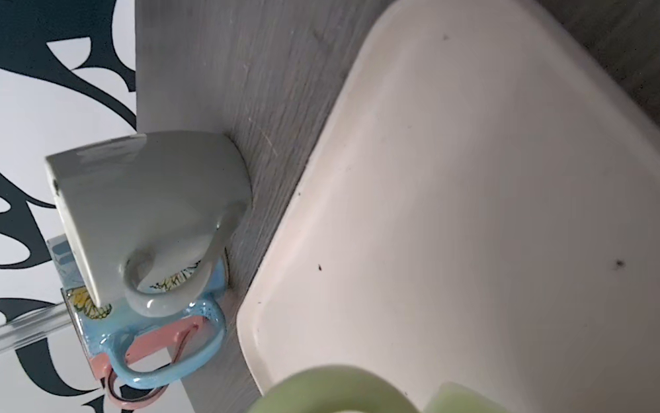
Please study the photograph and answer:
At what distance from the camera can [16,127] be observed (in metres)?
0.391

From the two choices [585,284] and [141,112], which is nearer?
[585,284]

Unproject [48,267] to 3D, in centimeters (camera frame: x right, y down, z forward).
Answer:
(-40.7, 7.9, 57.6)

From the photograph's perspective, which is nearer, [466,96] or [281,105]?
[466,96]

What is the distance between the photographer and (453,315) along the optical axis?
0.525ft

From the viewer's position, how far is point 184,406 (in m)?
0.691

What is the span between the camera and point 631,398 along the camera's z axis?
121mm

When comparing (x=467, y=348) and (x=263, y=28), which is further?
(x=263, y=28)

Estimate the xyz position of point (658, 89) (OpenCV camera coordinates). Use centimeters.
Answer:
(6.3, -2.0, 10.6)

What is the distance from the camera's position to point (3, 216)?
45.9cm

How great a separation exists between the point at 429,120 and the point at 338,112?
0.031 m

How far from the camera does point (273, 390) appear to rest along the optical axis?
0.234 ft

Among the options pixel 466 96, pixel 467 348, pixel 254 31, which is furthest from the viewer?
pixel 254 31

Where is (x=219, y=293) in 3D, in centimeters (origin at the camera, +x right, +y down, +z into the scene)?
(-8.5, 6.2, 32.5)

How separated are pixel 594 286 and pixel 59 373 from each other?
76.3 centimetres

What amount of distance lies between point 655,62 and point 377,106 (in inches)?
2.89

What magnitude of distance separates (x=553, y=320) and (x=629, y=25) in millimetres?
66

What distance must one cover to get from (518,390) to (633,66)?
0.088 meters

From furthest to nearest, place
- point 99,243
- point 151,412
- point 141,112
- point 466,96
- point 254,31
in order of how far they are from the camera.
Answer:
point 151,412, point 141,112, point 254,31, point 99,243, point 466,96

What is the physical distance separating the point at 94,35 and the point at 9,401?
56.1 centimetres

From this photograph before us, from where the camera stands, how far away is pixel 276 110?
0.726ft

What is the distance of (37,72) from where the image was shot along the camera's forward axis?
0.366 m

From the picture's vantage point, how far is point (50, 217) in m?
0.506
